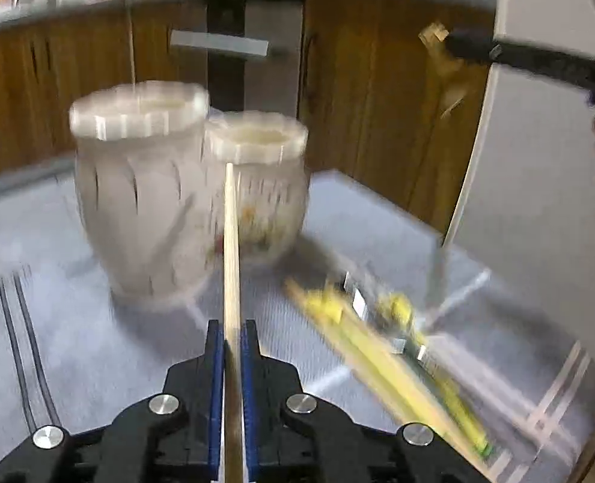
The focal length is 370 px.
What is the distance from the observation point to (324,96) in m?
0.693

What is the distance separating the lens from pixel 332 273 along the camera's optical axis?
29.7 cm

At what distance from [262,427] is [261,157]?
7.32 inches

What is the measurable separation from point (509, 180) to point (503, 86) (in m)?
0.107

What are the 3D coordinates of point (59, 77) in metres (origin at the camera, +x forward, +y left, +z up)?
(1.175, 0.944, 0.690)

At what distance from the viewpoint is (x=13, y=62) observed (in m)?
0.999

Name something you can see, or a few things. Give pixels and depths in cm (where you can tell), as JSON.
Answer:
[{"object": "wooden chopstick", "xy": [232, 241], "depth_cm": 15.4}, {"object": "grey cloth", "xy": [89, 349], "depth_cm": 20.0}, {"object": "fork", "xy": [449, 63]}, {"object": "cream two-pot ceramic holder", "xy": [143, 205], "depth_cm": 18.2}]

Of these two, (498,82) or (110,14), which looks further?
(110,14)

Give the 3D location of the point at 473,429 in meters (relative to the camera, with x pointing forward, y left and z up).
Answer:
(0.185, -0.112, -0.110)

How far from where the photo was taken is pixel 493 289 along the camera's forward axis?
0.984 feet

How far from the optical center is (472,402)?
0.204m

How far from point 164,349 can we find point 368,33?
0.590 m

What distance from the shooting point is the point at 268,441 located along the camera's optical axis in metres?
0.071

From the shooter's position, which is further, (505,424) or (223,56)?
(223,56)

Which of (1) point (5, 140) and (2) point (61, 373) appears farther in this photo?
(1) point (5, 140)

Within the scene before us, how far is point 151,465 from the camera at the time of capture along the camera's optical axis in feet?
0.195

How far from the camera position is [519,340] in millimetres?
252

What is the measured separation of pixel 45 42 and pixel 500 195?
61.75 inches
